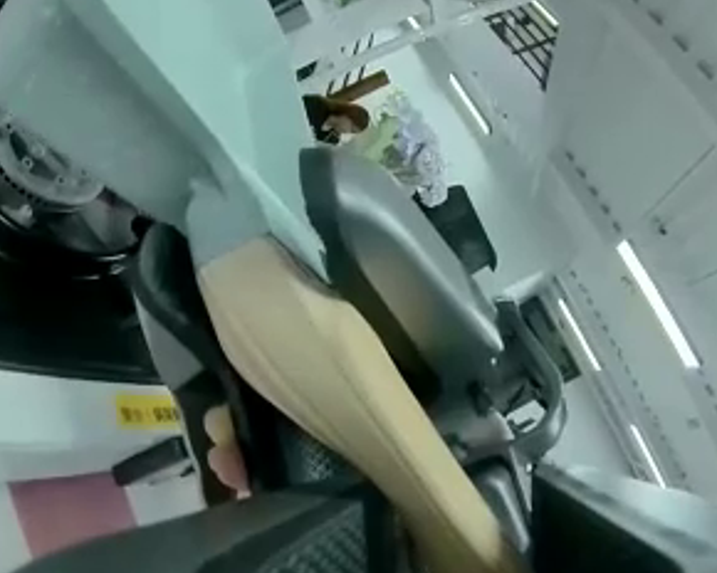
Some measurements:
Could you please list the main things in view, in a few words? Gripper, tan and pale blue-green object, yellow label, ceiling lights, pale purple flowery bunch
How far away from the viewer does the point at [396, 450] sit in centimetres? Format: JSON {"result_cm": 8}
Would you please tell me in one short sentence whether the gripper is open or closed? The gripper is partly open, with its fingers on either side of an object.
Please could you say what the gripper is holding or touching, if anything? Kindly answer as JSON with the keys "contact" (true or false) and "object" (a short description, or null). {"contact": true, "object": "long tan piece joined to a pale blue-green part"}
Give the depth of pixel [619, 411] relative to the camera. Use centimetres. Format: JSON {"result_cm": 413}
